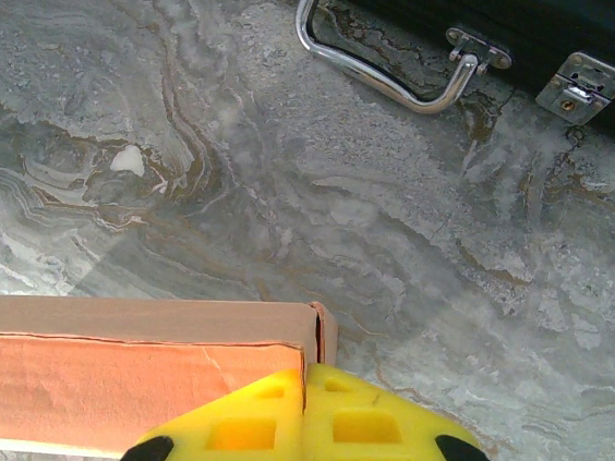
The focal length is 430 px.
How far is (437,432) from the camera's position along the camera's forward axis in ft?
0.213

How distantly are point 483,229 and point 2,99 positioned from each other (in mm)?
299

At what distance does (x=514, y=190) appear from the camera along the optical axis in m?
0.222

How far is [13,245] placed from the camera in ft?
0.784

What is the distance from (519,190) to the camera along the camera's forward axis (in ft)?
0.727

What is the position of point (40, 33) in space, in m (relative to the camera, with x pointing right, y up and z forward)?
(-0.176, 0.130, 0.275)

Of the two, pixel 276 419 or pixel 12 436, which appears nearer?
pixel 276 419

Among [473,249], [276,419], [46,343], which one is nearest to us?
[276,419]

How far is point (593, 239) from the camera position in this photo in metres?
0.213

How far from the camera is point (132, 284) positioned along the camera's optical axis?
0.227 m

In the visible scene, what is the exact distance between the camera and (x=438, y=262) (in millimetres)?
217

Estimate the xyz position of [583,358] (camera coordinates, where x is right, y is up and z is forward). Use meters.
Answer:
(0.129, -0.060, 0.200)

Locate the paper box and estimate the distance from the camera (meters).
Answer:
(124, 376), 0.113 meters

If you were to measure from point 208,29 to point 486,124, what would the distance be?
0.576 ft

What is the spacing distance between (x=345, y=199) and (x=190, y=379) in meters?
0.140

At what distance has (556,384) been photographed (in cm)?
19.8

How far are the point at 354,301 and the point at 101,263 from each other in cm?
13.9
